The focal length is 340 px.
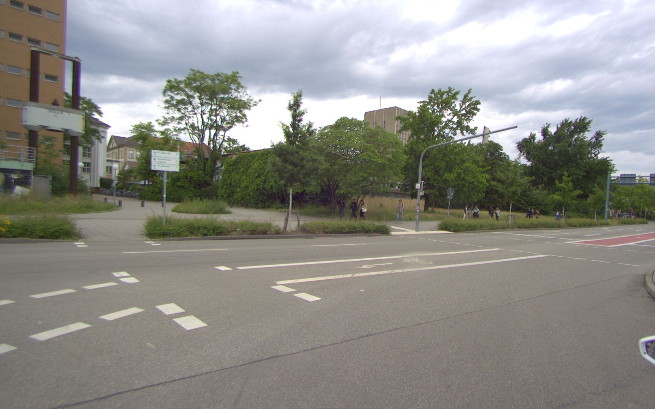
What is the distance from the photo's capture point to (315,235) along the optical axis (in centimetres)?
1659

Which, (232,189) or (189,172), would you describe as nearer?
(232,189)

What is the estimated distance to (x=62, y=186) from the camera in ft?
93.8

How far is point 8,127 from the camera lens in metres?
38.5

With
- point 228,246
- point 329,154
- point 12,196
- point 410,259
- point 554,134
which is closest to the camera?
point 410,259

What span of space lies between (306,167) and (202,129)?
1307 inches

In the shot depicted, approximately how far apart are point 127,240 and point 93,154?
3235 inches

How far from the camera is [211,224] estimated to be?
1426 cm

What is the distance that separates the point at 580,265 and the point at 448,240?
23.1ft

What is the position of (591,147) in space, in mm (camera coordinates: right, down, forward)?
(49223, -10745, 63212)

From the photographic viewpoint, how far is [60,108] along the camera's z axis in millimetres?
24889

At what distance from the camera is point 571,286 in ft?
23.2

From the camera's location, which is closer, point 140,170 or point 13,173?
point 13,173

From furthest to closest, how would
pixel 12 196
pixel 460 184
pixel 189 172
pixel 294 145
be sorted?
pixel 189 172 > pixel 460 184 > pixel 12 196 > pixel 294 145

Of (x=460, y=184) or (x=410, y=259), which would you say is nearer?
(x=410, y=259)

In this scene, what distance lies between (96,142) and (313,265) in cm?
8909

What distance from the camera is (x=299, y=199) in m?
36.8

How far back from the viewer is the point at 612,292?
264 inches

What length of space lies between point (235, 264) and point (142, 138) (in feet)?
156

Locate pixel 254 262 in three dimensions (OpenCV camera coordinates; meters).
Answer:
(-1.98, 1.40, 8.82)

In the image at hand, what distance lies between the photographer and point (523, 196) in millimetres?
58796

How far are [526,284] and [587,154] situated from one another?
73.9 meters

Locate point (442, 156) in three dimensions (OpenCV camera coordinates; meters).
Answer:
(11.92, -5.09, 35.63)
